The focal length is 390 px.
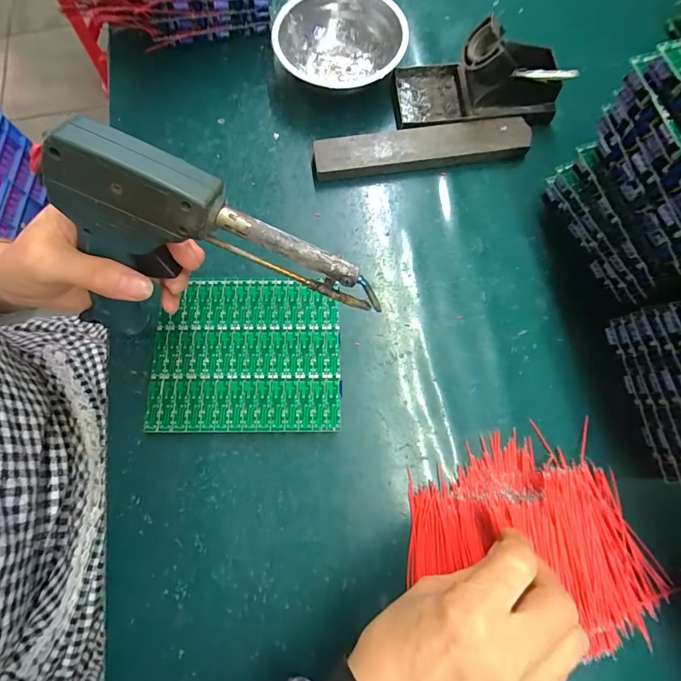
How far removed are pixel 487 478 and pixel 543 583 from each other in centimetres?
7.9

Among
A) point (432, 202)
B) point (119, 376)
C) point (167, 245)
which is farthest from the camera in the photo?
point (432, 202)

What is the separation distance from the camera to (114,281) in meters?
0.220

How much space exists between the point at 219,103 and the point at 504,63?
26.8 cm

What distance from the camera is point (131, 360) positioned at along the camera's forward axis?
1.039 feet

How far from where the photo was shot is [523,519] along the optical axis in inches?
10.79

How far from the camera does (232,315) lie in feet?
1.035

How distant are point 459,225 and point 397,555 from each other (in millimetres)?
279

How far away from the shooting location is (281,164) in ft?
1.194

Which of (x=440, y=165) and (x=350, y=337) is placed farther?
(x=440, y=165)

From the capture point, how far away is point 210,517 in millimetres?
294

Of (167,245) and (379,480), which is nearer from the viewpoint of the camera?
(167,245)

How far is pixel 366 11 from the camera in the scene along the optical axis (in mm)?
369

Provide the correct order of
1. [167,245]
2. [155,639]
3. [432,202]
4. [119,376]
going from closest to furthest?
[167,245]
[155,639]
[119,376]
[432,202]

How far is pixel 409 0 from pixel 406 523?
1.690ft

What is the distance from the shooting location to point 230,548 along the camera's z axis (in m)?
0.290

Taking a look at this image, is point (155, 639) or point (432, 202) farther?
point (432, 202)

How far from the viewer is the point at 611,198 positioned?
302mm

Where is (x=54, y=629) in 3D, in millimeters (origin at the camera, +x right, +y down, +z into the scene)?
(-229, 229, 310)

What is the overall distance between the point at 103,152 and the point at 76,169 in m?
0.018

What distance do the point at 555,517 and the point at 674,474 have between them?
97 millimetres

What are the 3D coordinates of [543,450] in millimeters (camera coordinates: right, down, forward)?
(157, 85, 311)

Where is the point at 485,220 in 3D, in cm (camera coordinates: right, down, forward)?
(13.3, -11.2, 35.5)
